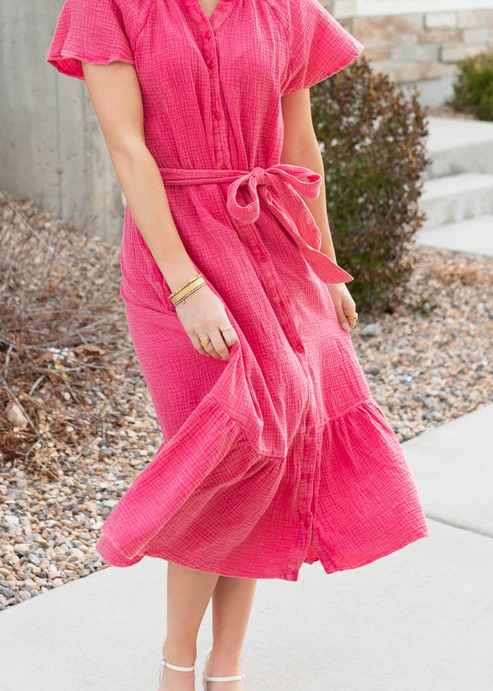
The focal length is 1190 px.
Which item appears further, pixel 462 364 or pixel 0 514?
pixel 462 364

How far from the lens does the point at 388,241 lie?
492cm

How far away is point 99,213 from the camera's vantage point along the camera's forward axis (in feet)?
18.3

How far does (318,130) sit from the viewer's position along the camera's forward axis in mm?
5023

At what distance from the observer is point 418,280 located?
5596 mm

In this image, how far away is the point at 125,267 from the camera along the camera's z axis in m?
2.15

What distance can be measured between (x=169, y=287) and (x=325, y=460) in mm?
421

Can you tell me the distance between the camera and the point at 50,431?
356 cm

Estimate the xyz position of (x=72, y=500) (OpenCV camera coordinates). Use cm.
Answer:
(-47, 42, 322)

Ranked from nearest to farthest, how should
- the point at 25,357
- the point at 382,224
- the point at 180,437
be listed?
the point at 180,437
the point at 25,357
the point at 382,224

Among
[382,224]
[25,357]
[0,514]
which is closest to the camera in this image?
[0,514]

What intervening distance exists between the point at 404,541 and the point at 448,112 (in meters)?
8.02

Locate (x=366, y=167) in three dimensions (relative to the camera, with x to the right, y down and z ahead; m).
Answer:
(0.49, -0.73, 4.88)

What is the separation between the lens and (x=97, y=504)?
3214 millimetres

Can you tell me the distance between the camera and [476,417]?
12.9 feet

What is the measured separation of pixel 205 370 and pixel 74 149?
3.80 meters

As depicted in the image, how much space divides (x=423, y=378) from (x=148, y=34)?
258cm

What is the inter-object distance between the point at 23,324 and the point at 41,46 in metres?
2.34

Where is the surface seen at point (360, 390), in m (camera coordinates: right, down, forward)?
(0.21, 0.08, 2.16)

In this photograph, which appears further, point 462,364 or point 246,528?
point 462,364

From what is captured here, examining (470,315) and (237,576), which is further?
(470,315)

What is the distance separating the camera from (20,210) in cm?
580

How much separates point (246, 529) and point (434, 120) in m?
7.38
